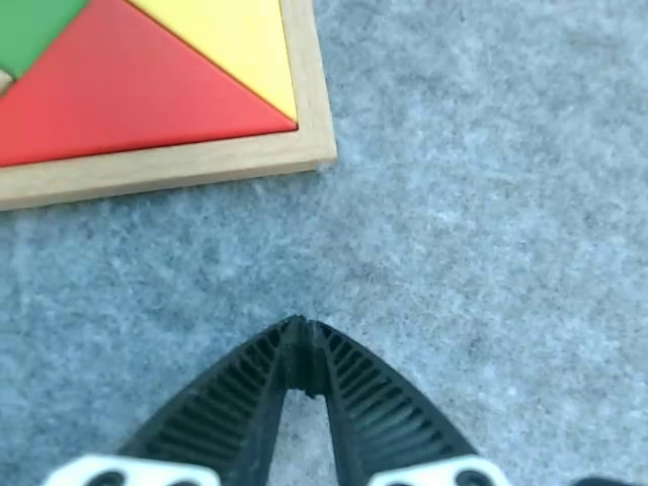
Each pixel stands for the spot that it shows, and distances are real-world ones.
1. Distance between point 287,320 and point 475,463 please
6.0cm
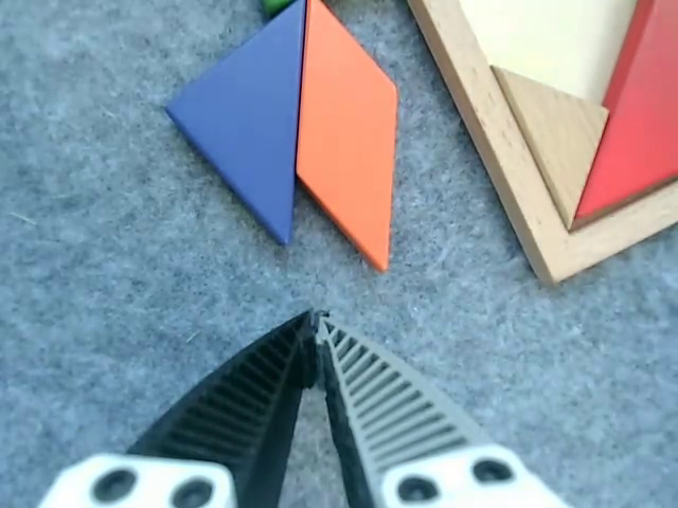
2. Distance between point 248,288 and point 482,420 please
7.3cm
